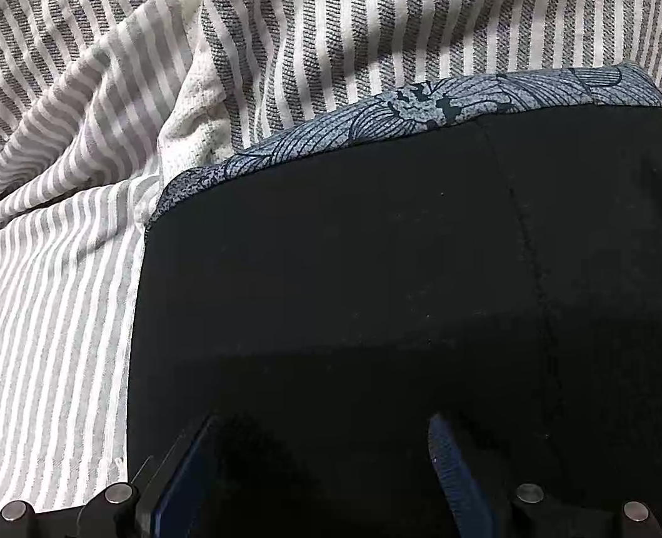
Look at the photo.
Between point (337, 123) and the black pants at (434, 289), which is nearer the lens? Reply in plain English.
The black pants at (434, 289), it seems.

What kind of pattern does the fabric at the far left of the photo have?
Grey and white stripes

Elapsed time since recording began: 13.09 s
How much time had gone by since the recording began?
13.09 seconds had gone by since the recording began.

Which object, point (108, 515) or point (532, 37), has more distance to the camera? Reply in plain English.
Point (532, 37), it's more distant.

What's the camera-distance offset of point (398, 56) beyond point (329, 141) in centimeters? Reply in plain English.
I'd say 3.3 cm.

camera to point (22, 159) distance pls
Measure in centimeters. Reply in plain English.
Roughly 22.1 cm from the viewpoint.

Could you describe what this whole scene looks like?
A large piece of black fabric, edged along the top with a blue-grey patterned band, lies over striped grey and white cloth. A visible seam runs down the right part of the black fabric. Dark gripper fingers with blue pads and round metal fasteners poke in from the bottom edge.

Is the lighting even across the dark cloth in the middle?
No, a shadow falls across its lower part, making it look darker than the upper part.

